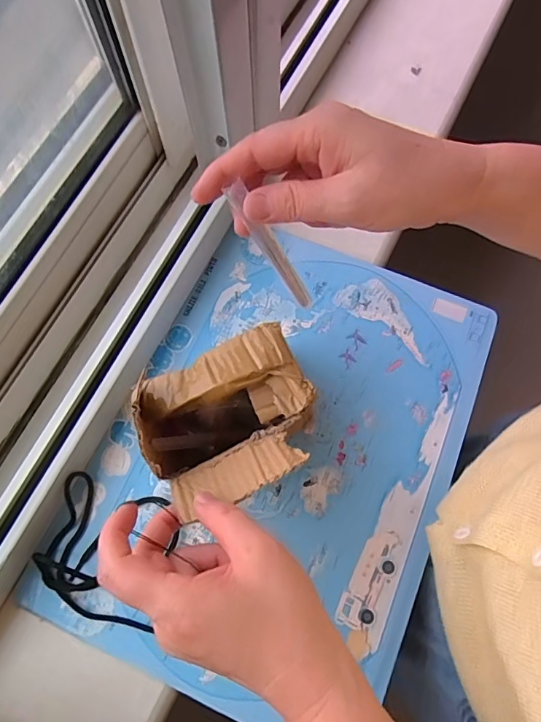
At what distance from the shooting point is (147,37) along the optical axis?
0.315 meters

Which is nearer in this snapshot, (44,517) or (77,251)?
(44,517)

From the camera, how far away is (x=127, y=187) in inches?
17.52

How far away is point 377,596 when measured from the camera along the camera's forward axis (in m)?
0.366

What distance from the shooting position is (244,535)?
0.808 ft

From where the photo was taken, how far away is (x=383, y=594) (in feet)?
1.207

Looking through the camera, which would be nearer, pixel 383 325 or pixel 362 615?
pixel 362 615

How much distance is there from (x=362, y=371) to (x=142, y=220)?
0.893 ft

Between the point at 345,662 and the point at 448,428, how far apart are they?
0.763 ft

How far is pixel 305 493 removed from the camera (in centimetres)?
39.0

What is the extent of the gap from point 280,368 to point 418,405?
0.158 metres

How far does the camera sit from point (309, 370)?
422mm

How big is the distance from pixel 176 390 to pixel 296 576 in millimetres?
145

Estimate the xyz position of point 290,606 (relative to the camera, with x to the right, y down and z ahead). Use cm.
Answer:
(1.0, 11.8, 22.4)

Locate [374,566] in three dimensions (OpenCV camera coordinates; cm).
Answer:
(8.4, 16.5, 37.3)

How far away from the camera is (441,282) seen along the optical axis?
674 mm

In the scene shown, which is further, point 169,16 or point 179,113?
point 179,113

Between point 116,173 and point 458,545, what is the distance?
1.385 feet

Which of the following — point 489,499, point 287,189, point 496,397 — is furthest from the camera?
point 496,397

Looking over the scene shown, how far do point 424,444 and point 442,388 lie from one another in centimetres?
5.4

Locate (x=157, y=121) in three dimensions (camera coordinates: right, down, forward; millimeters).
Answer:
(-98, -206, 400)

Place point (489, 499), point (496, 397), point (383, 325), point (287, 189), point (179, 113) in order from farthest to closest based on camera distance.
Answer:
point (496, 397), point (383, 325), point (179, 113), point (489, 499), point (287, 189)

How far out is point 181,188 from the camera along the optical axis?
0.479m
